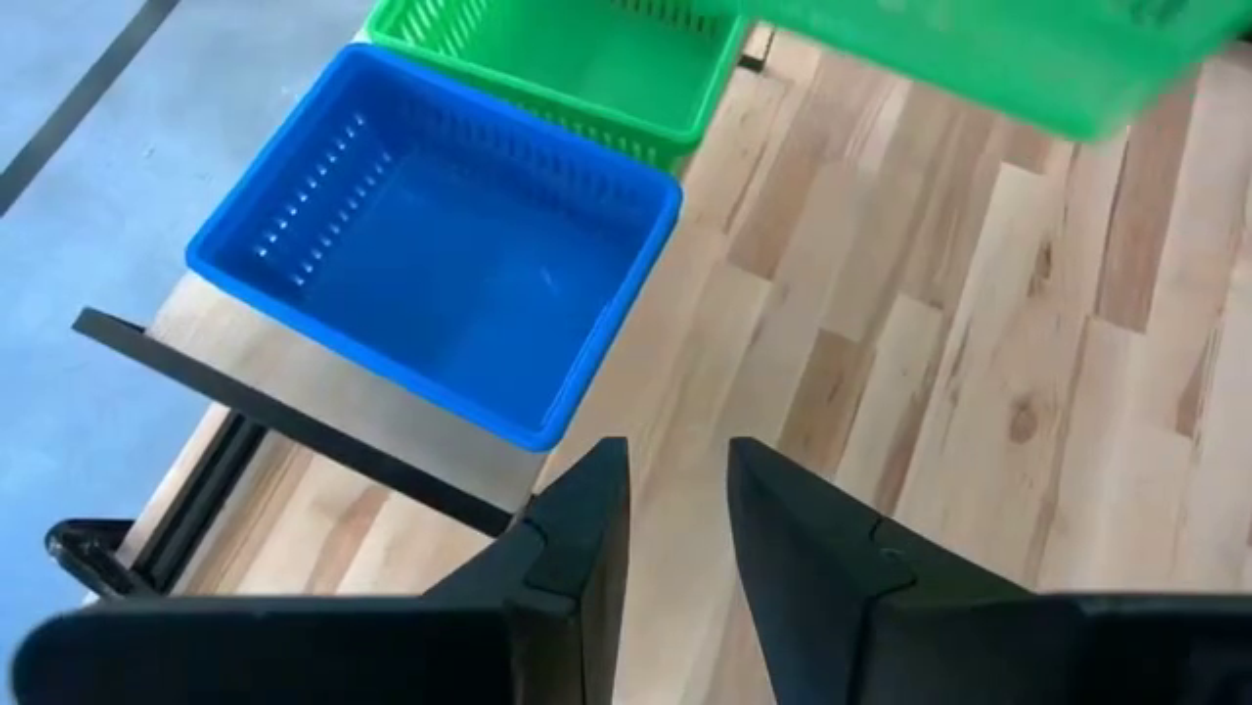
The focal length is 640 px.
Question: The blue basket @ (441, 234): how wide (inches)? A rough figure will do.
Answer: 4

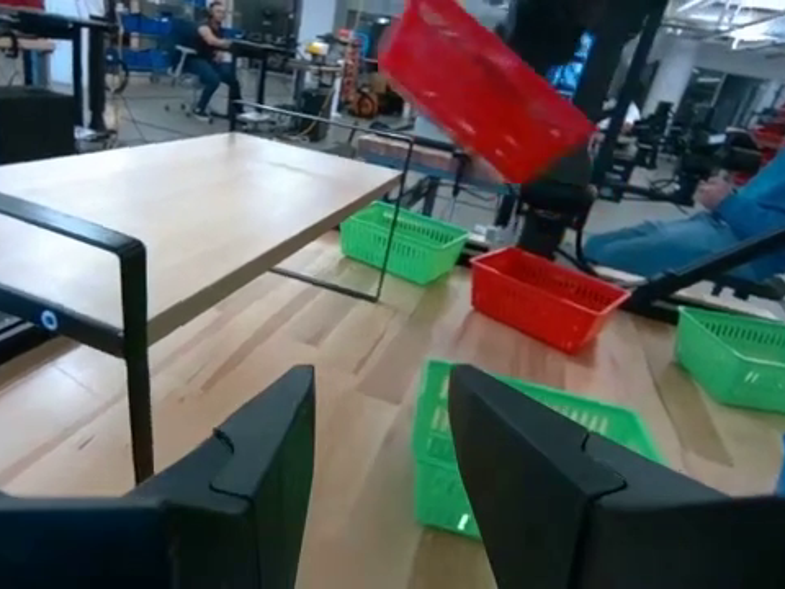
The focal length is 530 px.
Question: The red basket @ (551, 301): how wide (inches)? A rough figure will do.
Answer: 6

